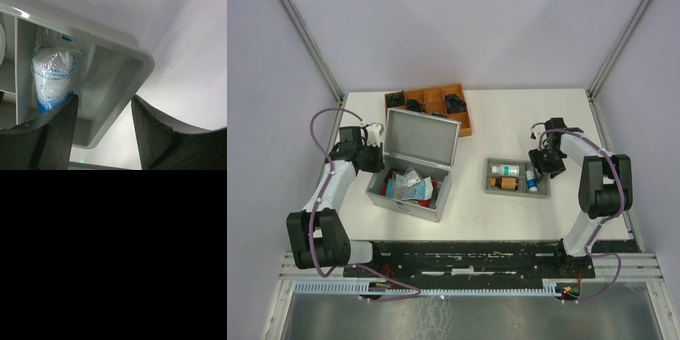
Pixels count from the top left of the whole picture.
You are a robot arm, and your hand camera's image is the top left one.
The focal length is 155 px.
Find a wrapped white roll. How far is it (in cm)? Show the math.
Position in the image: (53, 79)
Edge pixels: (31, 68), (75, 77)
Span in pixels = √((75 − 31)² + (77 − 68)²) = 45 px
True span ≈ 3.4 cm
Distance = focal length × true span / span in pixels = 155 × 3.4 / 45 = 11.7 cm
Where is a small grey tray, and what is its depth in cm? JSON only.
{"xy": [118, 103], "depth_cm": 12.8}
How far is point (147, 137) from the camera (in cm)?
9.3
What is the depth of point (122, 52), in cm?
9.5
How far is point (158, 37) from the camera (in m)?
0.125
